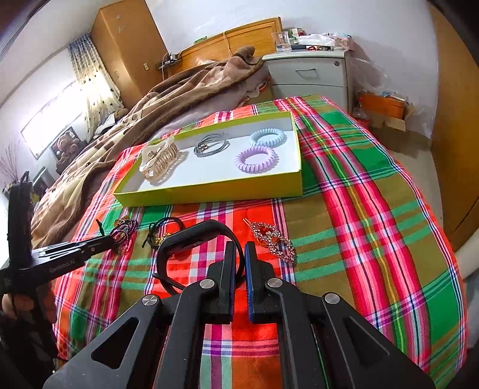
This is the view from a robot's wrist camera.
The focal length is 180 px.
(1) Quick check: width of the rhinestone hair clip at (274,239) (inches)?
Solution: 0.8 in
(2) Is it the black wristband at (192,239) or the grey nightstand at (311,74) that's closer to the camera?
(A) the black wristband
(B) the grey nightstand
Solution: A
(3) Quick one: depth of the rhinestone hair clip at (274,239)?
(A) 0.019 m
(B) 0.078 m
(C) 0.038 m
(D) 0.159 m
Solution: D
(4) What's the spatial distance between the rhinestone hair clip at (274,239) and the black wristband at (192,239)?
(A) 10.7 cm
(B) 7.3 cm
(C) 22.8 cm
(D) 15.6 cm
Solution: B
